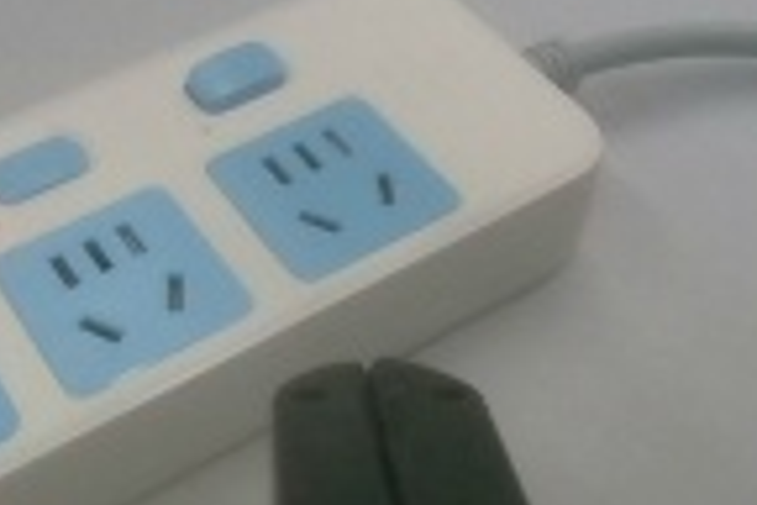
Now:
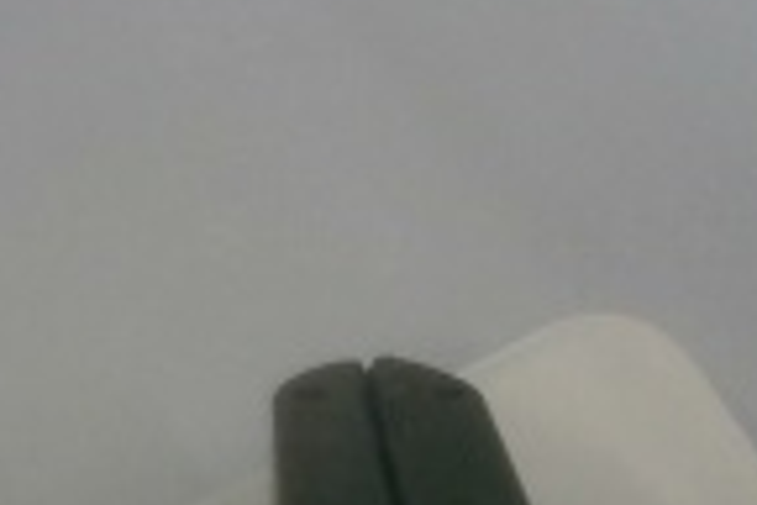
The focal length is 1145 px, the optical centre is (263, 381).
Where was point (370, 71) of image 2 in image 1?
out of view
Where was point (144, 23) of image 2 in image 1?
out of view
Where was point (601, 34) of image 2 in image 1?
out of view
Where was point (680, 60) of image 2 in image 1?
out of view
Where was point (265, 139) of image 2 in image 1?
out of view
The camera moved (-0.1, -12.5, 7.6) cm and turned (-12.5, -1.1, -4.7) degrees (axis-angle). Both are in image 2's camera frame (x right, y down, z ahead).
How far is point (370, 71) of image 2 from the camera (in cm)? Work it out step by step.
Match in image 1: out of view, so can't triangulate
Depth by eye ~ 17.9 cm
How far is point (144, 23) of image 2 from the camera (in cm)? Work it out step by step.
Match in image 1: out of view, so can't triangulate
Depth by eye ~ 18.2 cm
